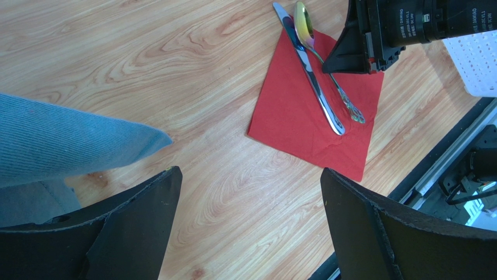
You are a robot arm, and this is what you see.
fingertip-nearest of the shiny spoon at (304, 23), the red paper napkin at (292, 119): The red paper napkin
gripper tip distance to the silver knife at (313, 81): 0.279 m
